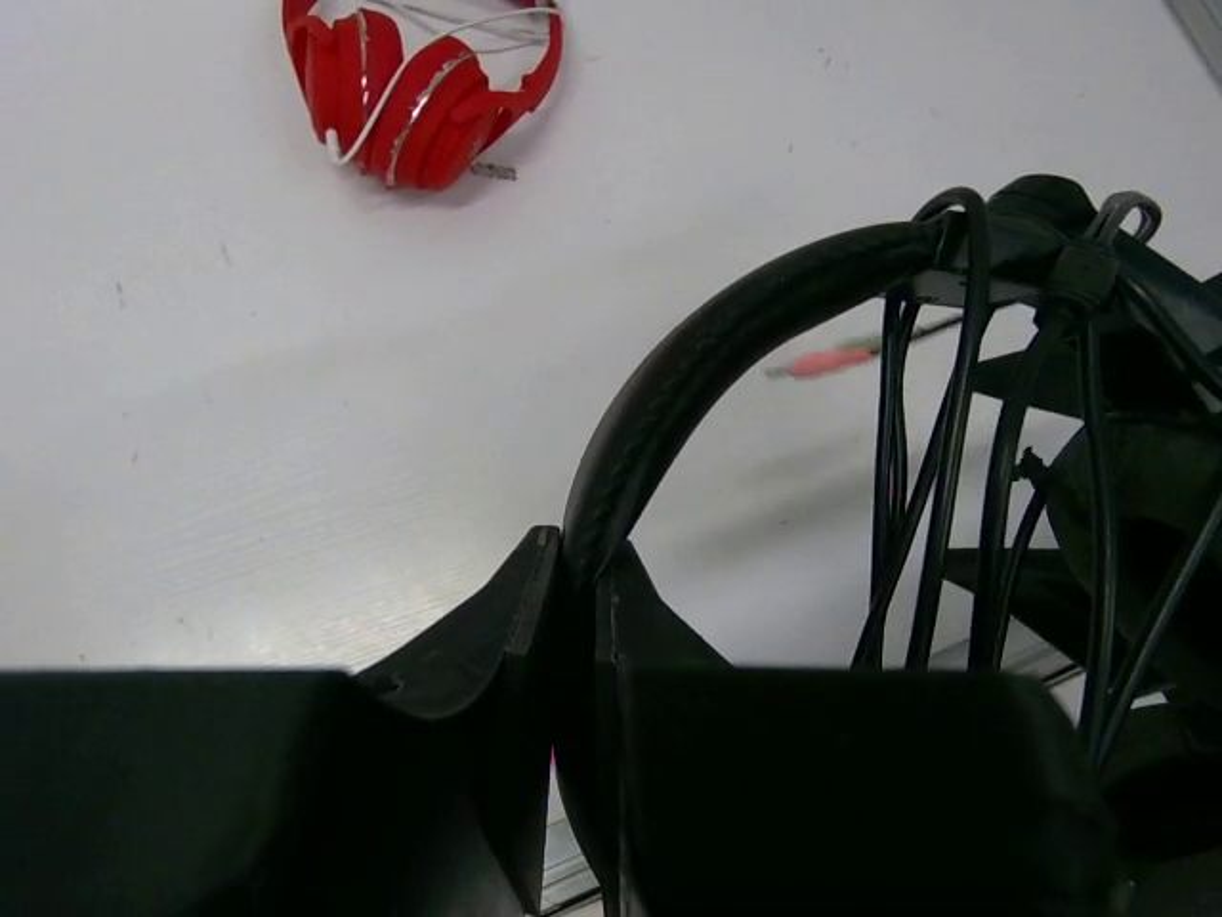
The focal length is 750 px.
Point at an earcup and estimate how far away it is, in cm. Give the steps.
Pixel: (422, 148)
Endpoints: (396, 183), (475, 56)
Span in the image = sqrt((475 - 396)**2 + (183 - 56)**2) = 150 px
True span ~ 8.5 cm
Distance from the camera = focal length * true span / span in the image = 750 * 8.5 / 150 = 42.5 cm
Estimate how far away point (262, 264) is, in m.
0.457
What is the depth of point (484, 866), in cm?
6.7
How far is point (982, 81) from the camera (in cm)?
55.1
